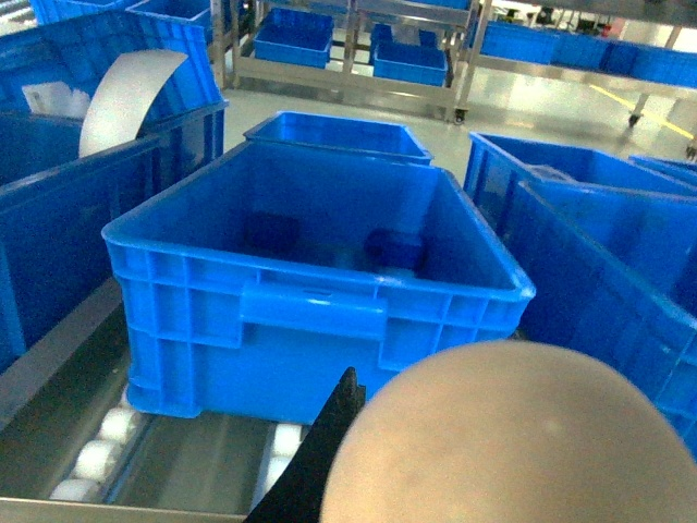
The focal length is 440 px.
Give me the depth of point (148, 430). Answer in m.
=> Somewhere near 0.39 metres.
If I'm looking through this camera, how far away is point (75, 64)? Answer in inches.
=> Its depth is about 26 inches.
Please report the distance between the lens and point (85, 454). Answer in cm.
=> I'd say 35 centimetres.
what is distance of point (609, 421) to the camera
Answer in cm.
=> Roughly 7 centimetres from the viewpoint.
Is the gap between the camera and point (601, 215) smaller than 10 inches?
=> no
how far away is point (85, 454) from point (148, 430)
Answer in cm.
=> approx 5 centimetres
